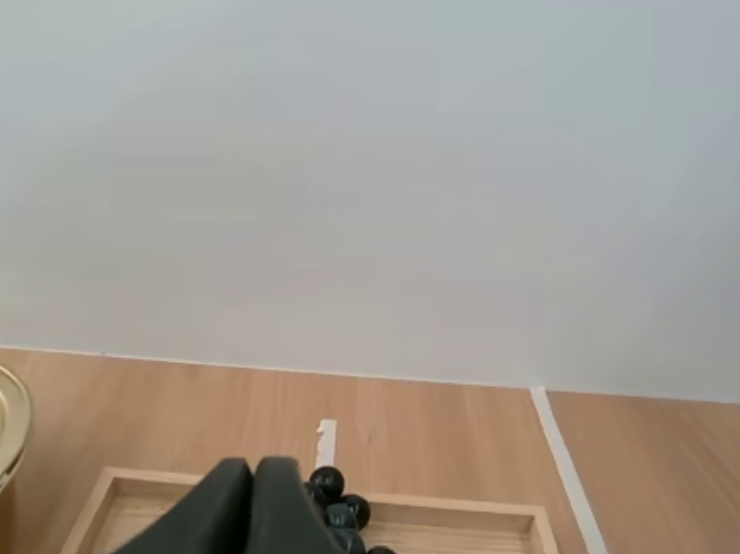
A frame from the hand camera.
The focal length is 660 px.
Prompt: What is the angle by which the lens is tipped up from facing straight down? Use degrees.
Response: approximately 63 deg

